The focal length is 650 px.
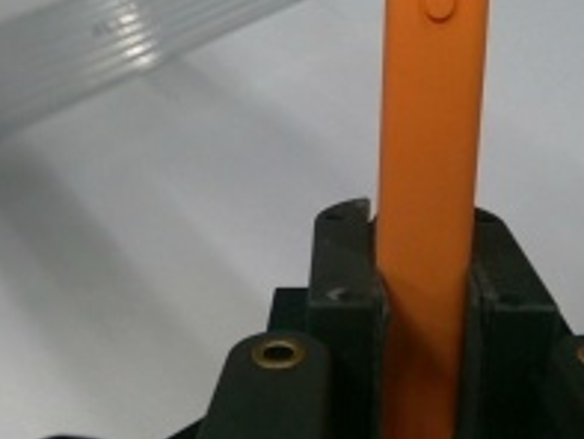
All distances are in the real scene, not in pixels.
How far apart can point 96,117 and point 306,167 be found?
0.336 ft

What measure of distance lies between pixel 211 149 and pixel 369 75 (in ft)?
0.278

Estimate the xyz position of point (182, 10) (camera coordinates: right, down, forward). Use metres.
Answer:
(-0.059, -0.115, 0.356)

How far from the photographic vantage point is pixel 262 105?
0.293 metres

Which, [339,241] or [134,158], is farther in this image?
[134,158]

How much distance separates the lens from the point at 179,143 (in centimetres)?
27.9

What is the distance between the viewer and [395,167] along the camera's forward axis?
3.03 inches

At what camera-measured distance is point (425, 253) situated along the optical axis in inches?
3.11

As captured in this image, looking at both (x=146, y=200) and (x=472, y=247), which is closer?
(x=472, y=247)

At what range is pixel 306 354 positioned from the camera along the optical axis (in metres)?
0.070

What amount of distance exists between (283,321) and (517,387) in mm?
30

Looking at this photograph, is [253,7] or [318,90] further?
[253,7]

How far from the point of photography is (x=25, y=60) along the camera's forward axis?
1.082ft

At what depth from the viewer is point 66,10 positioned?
363 millimetres

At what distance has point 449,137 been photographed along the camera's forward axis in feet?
0.246

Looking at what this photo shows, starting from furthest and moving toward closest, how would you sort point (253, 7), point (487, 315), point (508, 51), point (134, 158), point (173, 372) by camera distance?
point (253, 7), point (508, 51), point (134, 158), point (173, 372), point (487, 315)

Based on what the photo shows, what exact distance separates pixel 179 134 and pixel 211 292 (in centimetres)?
8.8

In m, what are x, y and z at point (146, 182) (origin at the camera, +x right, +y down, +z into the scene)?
(-0.058, -0.015, 0.264)

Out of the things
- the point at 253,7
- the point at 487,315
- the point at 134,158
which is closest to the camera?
the point at 487,315

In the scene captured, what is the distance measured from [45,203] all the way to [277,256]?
0.320 feet

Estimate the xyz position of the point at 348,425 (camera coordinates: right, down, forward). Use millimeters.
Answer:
(7, 24, 76)

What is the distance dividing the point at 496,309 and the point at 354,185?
184mm

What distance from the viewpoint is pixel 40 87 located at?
0.313m
